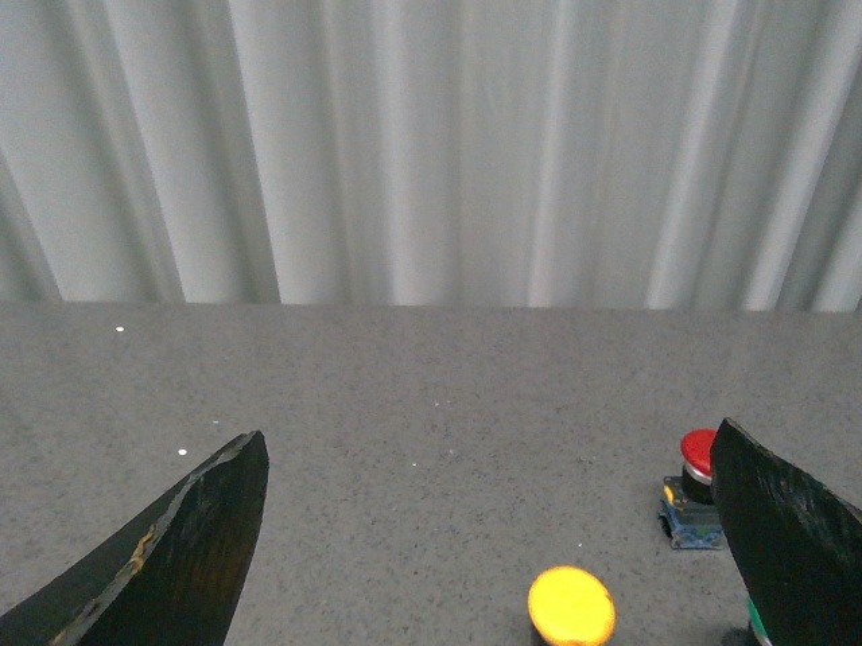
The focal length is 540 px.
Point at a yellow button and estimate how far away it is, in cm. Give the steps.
Position in the image: (573, 613)
Endpoints: (528, 605), (613, 605)
Apparent size = 613 - 528 = 85 px
Real size ≈ 3.7 cm
Distance from the camera = focal length × real size / apparent size = 540 × 3.7 / 85 = 23.5 cm
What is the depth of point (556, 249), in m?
0.606
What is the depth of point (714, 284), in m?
0.630
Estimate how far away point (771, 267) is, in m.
0.592
